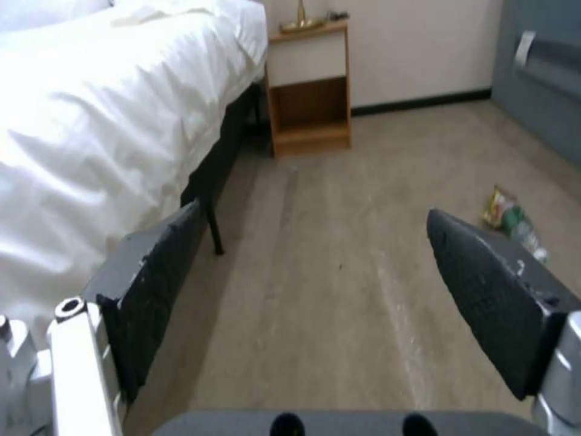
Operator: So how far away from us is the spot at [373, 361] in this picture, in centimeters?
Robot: 68.4 centimeters
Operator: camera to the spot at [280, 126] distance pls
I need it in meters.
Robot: 1.684 meters
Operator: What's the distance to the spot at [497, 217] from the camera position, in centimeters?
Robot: 91.7 centimeters
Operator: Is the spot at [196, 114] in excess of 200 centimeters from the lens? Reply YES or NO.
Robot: NO
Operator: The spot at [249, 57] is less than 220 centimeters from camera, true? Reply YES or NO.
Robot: YES
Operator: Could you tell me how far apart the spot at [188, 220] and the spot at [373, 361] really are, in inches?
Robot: 25.7 inches
